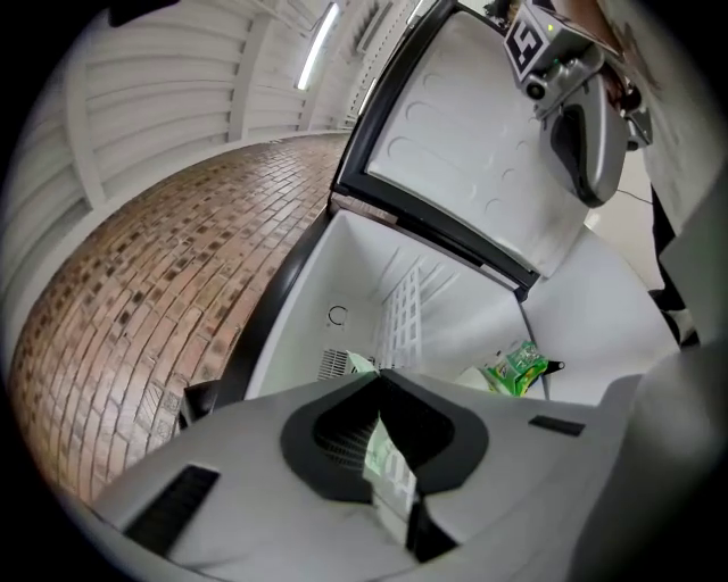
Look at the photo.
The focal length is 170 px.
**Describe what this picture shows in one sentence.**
A fisheye view past a grey and black gripper shows an open, white-lined fridge or freezer with a green packet inside, a brick surface to the left, and another gripper device at the upper right.

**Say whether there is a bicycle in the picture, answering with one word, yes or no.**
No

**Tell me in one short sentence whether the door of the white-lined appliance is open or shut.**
The door is open.

**Give the depth of the bag at [518, 370] relative to the camera. In cm, please.**
22.6 cm

**Q: distance between the bag at [518, 370] and the fridge at [455, 171], in cm?**
33.6 cm

